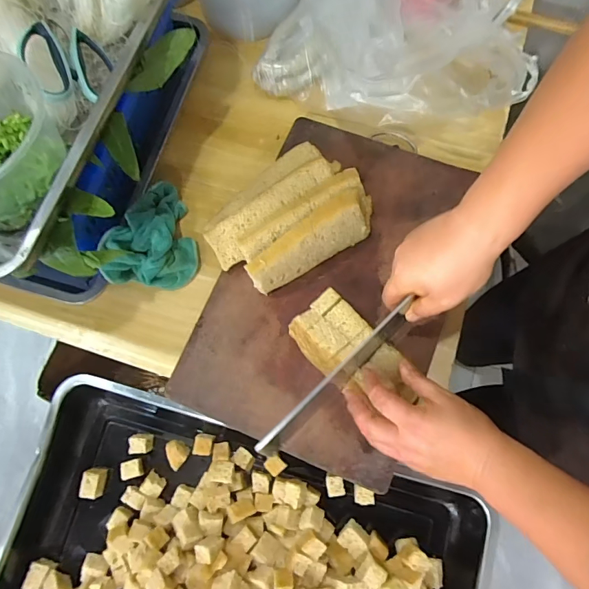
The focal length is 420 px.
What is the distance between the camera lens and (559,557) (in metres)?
0.325

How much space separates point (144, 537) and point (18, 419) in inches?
38.75

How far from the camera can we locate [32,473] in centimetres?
55.5

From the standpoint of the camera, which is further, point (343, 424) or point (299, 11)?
point (299, 11)

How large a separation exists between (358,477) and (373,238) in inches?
12.12

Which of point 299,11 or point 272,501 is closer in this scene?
point 272,501

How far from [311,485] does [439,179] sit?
466mm

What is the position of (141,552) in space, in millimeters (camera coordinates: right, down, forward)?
(-194, 326, 527)

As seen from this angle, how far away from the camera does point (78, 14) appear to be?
0.481m

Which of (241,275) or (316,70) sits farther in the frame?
(316,70)

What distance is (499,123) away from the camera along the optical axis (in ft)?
2.145

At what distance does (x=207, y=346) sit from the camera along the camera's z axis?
542 millimetres

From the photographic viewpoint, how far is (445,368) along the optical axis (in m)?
0.566

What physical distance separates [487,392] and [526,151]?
771 mm

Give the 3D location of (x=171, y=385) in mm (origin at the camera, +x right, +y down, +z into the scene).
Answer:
(-156, 116, 528)

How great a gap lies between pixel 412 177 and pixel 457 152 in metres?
0.118

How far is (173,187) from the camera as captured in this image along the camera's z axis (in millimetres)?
617

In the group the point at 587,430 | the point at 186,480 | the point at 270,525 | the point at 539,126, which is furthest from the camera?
the point at 186,480

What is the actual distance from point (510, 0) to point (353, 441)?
60.7 cm

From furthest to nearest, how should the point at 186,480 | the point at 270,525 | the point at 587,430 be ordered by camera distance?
the point at 186,480, the point at 270,525, the point at 587,430

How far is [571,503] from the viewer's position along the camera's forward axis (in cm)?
32.6

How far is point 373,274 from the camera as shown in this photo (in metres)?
0.561

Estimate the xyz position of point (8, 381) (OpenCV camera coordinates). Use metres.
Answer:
(-0.890, 0.271, 1.296)
